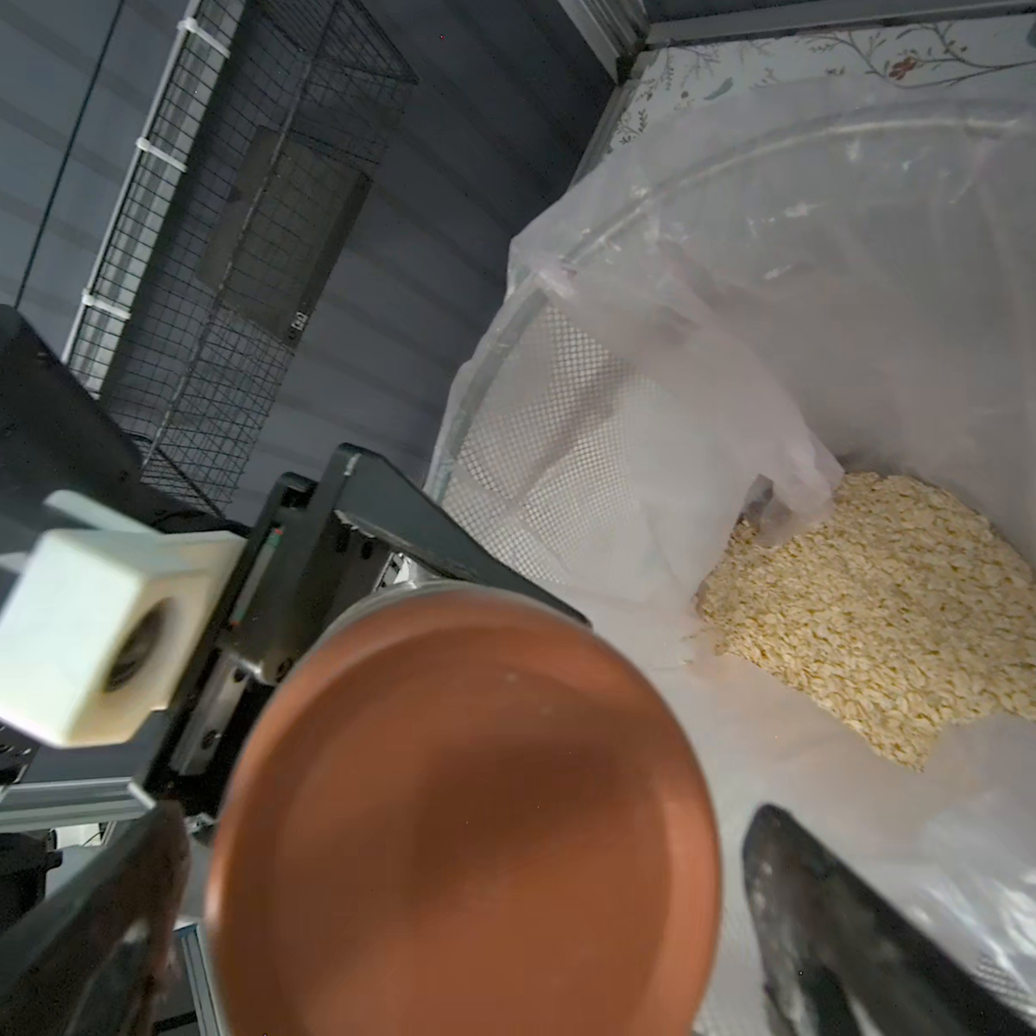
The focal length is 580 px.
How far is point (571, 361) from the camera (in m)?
0.275
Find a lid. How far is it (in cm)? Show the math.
Pixel: (470, 850)
Opposite edges: (223, 811), (710, 811)
Size in pixels = 710 - 223 = 487 px
Real size: about 6.9 cm
Distance from the camera = focal length * real size / size in pixels = 580 * 6.9 / 487 = 8.2 cm
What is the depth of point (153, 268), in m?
0.501
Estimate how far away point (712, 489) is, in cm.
34.8
